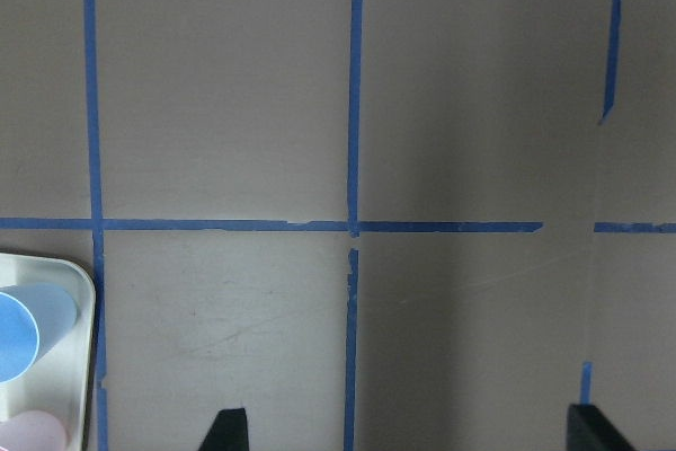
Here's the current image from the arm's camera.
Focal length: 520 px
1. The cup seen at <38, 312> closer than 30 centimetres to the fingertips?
No
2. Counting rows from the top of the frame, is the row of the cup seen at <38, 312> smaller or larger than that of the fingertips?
Smaller
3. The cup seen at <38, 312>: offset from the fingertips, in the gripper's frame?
29.2 centimetres to the left, 4.4 centimetres down and 28.4 centimetres forward
